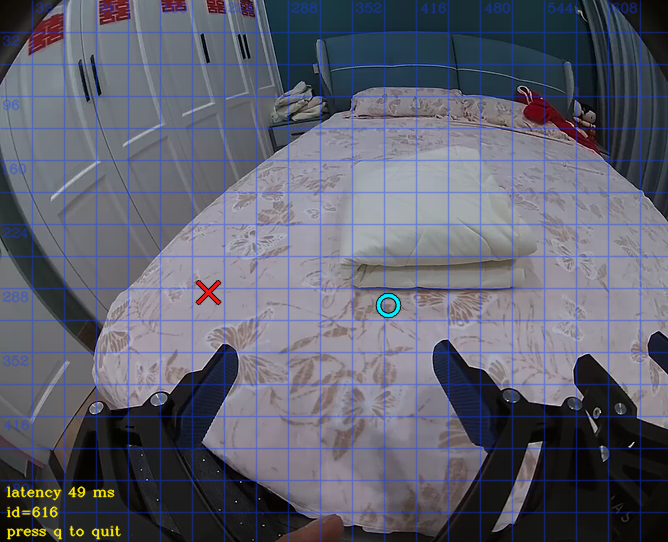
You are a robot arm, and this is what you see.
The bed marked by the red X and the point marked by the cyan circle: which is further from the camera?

The bed marked by the red X

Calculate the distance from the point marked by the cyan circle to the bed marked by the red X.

0.277m

